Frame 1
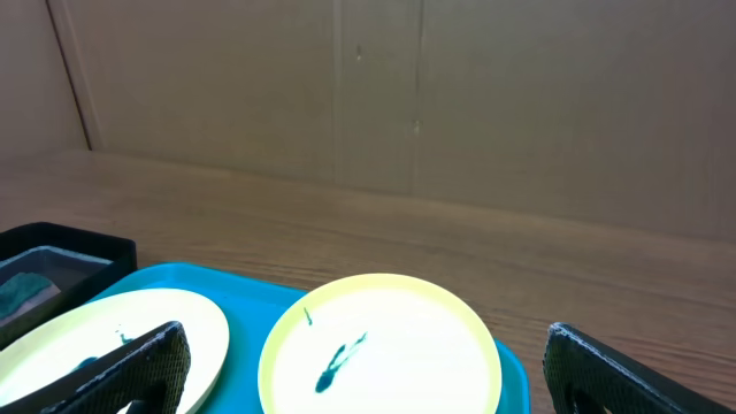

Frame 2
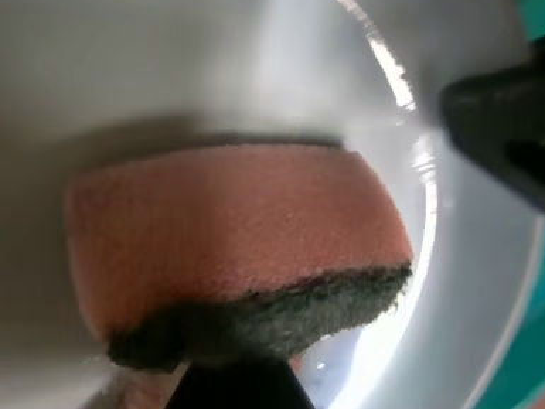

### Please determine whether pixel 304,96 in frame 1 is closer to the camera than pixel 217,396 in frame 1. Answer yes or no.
No.

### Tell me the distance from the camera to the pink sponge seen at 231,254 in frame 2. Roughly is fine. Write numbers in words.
Seven centimetres.

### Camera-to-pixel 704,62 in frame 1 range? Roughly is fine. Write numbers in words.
Forty-four centimetres.

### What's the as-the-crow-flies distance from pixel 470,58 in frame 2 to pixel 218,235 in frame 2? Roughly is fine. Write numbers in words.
Six centimetres.

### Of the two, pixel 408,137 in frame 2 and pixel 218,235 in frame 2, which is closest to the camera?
Pixel 218,235 in frame 2.

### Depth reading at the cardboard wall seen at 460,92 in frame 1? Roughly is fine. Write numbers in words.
Fifty-six centimetres.

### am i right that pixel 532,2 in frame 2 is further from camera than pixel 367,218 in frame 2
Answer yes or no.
Yes.

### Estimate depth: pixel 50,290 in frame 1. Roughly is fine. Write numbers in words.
Thirty-seven centimetres.

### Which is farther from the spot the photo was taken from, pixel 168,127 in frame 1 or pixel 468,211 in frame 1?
Pixel 168,127 in frame 1.

